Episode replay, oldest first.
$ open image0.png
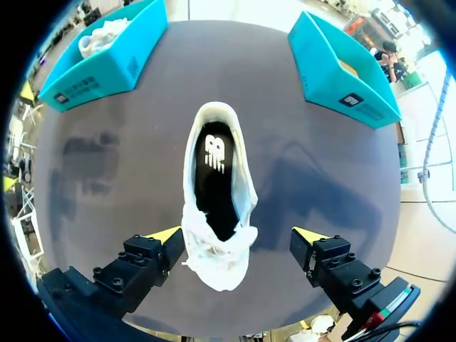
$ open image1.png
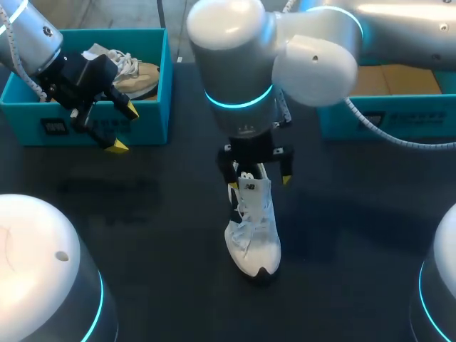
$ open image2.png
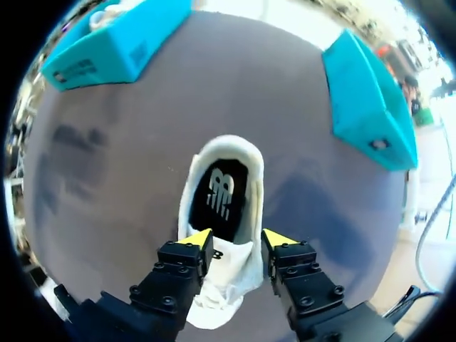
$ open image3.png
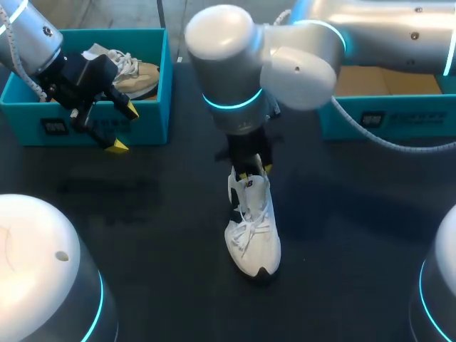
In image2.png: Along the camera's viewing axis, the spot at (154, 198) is 0.193 m out.
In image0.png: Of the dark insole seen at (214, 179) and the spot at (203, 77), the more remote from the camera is the spot at (203, 77).
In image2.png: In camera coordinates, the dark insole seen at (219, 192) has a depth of 0.173 m.
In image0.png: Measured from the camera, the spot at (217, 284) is 0.189 m away.
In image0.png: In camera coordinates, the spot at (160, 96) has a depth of 0.251 m.
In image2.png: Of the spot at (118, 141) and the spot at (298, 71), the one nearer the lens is the spot at (118, 141).
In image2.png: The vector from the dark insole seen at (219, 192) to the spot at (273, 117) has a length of 0.158 m.
